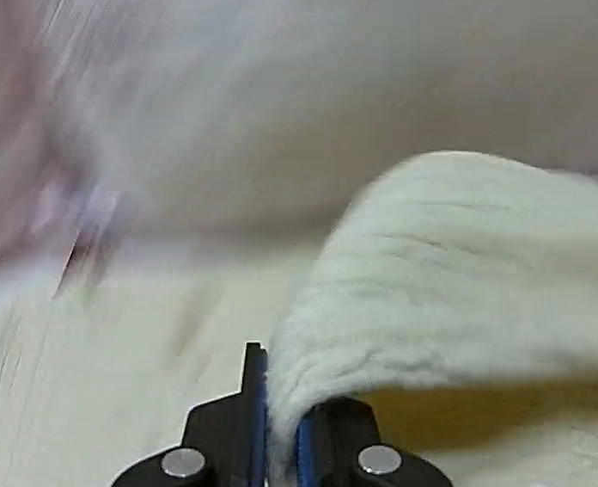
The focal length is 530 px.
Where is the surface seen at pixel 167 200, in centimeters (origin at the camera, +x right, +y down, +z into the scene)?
(-7.7, -2.5, 30.1)

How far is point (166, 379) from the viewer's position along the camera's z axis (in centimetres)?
26.5

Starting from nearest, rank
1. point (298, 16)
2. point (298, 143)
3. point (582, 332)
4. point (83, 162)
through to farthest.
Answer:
point (582, 332) < point (298, 16) < point (298, 143) < point (83, 162)

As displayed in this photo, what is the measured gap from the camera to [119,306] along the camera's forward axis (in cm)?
31.5

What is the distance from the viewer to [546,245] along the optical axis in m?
0.161

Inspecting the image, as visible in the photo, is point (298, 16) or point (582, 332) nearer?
point (582, 332)

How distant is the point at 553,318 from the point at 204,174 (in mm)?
189

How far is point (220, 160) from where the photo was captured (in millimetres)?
264

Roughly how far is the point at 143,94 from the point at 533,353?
0.702 feet

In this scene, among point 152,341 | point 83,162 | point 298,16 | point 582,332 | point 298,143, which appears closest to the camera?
point 582,332

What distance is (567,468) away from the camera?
0.176 metres

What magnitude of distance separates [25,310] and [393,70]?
0.290 metres

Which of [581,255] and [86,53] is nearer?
[581,255]

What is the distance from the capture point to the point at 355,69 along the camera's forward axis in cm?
21.3

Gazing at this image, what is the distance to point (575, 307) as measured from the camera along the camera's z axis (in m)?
0.151

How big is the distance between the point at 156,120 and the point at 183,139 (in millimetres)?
18

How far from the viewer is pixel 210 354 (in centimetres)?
26.9

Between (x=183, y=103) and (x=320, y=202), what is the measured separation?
8.6 cm

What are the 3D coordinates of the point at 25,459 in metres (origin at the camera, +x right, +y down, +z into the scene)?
(-0.149, 0.120, 0.245)

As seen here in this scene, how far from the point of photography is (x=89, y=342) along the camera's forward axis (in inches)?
11.77

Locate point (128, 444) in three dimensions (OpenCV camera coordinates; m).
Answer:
(-0.084, 0.100, 0.240)

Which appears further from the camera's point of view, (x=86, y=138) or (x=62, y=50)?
(x=86, y=138)

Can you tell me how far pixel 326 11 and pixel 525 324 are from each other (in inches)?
5.62
